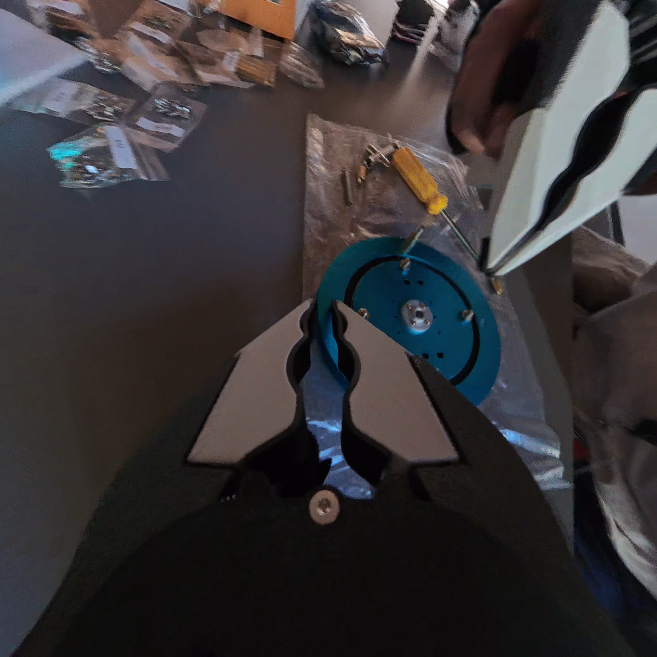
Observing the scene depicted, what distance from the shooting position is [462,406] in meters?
0.077

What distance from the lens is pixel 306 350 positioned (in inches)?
4.08

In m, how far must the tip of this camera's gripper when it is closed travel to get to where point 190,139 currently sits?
0.174

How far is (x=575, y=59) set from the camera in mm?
105

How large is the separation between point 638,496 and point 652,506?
1.1cm

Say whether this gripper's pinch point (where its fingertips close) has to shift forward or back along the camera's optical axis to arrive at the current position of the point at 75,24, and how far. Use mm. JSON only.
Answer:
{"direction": "forward", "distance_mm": 63}

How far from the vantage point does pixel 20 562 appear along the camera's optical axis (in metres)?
0.105

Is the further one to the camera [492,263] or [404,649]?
[492,263]

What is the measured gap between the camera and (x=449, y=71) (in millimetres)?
373

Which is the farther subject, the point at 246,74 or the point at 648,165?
the point at 246,74

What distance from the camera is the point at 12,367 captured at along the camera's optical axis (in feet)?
0.418

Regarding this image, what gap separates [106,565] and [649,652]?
0.604m

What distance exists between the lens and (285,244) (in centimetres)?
19.4

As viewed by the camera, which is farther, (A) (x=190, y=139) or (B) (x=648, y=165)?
(A) (x=190, y=139)

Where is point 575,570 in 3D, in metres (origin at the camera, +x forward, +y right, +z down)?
(0.047, 0.042, 0.041)

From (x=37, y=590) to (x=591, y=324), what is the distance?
0.532m

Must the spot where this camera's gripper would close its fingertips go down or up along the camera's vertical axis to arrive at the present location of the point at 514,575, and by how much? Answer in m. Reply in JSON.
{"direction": "down", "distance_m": 0.053}

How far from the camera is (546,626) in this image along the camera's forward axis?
39 millimetres

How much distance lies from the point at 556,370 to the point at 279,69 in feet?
1.213

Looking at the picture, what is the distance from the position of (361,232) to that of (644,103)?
149 millimetres

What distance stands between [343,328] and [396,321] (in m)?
0.054

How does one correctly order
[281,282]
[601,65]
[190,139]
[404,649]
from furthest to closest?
[190,139] → [281,282] → [601,65] → [404,649]

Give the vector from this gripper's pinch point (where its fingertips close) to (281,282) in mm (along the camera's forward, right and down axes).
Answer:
(30, -31, -16)

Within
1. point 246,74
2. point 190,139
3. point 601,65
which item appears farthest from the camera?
point 246,74

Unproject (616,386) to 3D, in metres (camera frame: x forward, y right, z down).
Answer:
(0.309, 0.323, 0.065)

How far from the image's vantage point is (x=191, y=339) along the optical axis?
0.153 meters

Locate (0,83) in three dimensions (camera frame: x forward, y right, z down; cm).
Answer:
(17.7, -21.1, -15.8)
